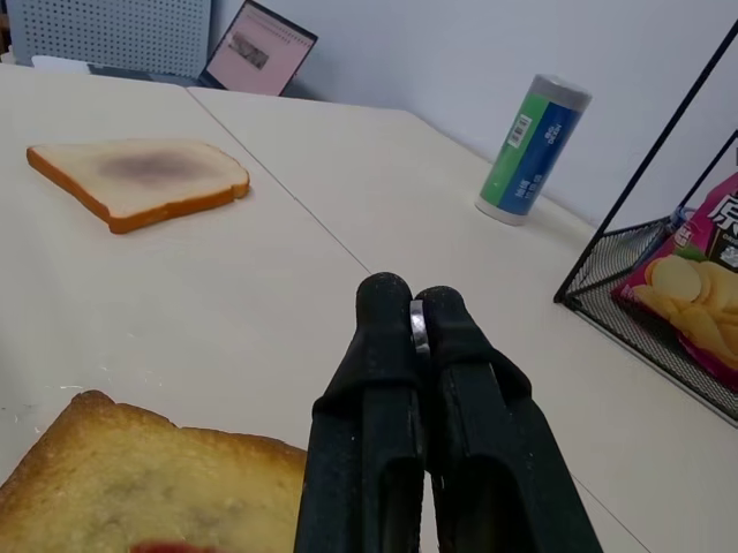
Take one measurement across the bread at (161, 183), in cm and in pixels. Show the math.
Real size ≈ 12.4 cm
Edges: (67, 190), (248, 178)
Apparent size = √((248 − 67)² + (190 − 178)²) = 181 px
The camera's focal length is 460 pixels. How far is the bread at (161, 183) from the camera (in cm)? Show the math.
Distance = focal length × real size / apparent size = 460 × 12.4 / 181 = 31.5 cm
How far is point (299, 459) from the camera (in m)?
0.168
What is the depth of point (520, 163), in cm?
45.9
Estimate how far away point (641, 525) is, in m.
0.214
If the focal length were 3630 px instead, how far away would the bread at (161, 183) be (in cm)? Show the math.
Distance = focal length × real size / apparent size = 3630 × 12.4 / 181 = 248.7 cm
